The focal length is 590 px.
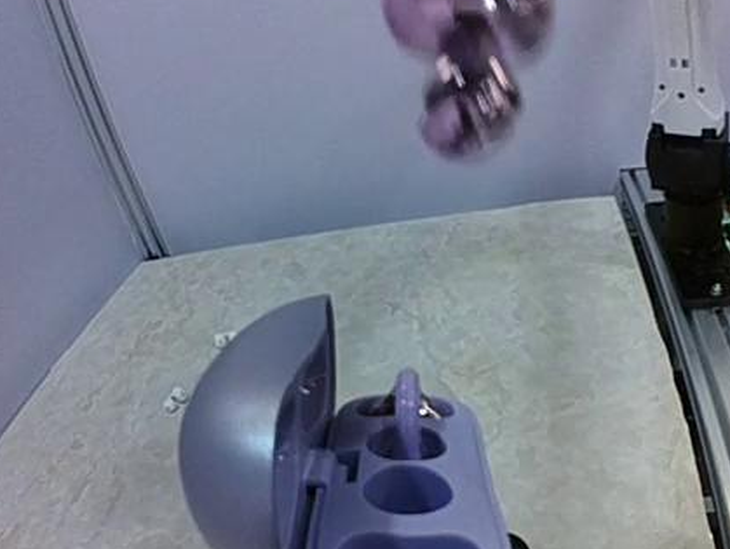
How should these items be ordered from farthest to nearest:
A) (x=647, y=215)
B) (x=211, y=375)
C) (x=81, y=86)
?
(x=81, y=86) > (x=647, y=215) > (x=211, y=375)

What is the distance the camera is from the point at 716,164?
17.50 inches

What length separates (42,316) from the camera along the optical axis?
71.1 cm

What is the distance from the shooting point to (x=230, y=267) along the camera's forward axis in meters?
0.79

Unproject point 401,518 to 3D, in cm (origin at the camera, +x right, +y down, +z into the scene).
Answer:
(0.5, 3.2, 7.4)

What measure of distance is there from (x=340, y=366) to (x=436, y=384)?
0.10 m

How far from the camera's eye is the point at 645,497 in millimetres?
337

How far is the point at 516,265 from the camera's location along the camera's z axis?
0.61 meters

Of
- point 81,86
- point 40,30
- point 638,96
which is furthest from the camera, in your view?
point 81,86

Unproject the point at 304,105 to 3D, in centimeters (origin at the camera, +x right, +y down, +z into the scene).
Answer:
(-8.4, -22.8, 78.0)

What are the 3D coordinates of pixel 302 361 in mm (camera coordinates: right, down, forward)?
(-8, 12, 78)

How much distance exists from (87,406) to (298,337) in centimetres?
60.8

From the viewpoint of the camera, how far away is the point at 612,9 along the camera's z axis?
2.024 feet

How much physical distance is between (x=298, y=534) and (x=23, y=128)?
0.82 meters

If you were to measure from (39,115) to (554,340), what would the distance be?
2.390 ft

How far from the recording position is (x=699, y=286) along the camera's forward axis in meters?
0.48

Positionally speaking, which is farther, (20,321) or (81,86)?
(81,86)

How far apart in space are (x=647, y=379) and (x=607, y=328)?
72 millimetres

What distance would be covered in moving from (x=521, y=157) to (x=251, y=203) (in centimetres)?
40.1

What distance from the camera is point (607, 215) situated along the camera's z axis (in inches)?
25.60

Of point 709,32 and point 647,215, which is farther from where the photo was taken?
point 647,215

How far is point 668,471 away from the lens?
347 mm

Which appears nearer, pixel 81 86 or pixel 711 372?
pixel 711 372
